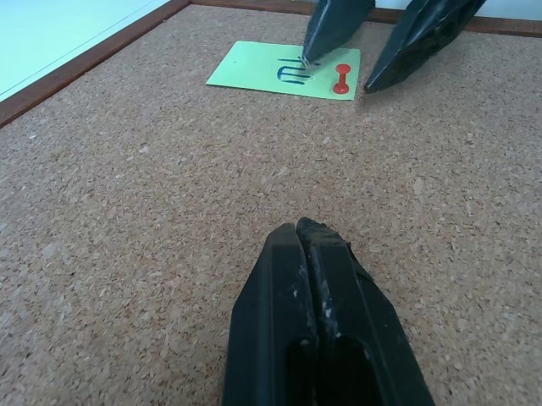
Of the spot at (98, 82) and the spot at (378, 235), is the latter farther from the camera? True or false?
false
The spot at (145, 156) — depth?
It's 13.8 cm away.
In terms of distance to the camera, which is greater: the spot at (306, 308) or the spot at (225, 255)?
Farther: the spot at (225, 255)
depth of the spot at (24, 370)
That's 8.5 cm.
Give me the direct distance from the spot at (225, 255) to the spot at (378, 235).
It comes to 4.9 cm.
